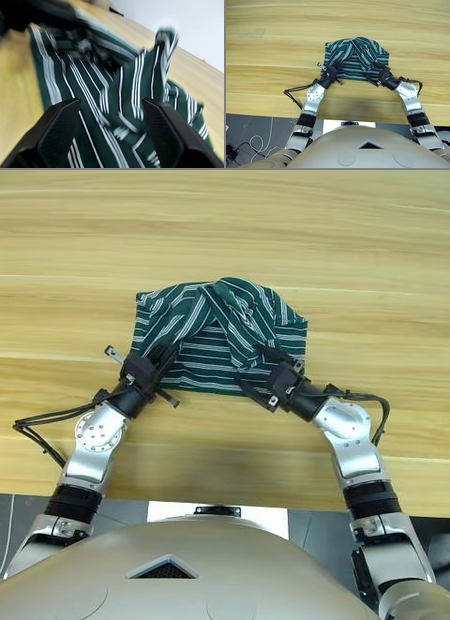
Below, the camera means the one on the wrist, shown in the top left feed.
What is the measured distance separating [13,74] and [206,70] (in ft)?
2.063

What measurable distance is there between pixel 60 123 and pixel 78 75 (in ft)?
0.484

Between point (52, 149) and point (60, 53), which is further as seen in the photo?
point (60, 53)

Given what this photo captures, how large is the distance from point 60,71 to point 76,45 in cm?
6.0

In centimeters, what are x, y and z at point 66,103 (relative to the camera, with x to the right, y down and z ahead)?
(-3.3, 1.0, 7.7)

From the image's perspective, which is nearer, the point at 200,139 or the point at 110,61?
the point at 200,139

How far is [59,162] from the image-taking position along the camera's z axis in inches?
2.51

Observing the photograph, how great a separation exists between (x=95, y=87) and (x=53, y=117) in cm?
12.8

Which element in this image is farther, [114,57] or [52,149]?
[114,57]

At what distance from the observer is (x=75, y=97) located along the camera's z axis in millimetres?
164

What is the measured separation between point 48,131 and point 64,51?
0.205m

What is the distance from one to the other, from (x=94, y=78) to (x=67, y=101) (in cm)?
12.3

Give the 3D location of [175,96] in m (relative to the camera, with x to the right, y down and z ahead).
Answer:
(0.127, 0.013, 0.212)

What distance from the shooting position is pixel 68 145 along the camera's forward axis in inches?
3.00

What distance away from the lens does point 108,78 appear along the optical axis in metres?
0.217

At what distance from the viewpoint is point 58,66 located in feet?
0.670

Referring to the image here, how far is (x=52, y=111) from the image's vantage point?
0.224 ft

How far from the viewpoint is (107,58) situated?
0.219 m

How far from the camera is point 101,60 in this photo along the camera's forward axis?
0.230m

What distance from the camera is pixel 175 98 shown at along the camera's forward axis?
0.209 meters

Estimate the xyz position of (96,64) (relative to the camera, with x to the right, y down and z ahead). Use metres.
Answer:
(-0.034, -0.058, 0.238)
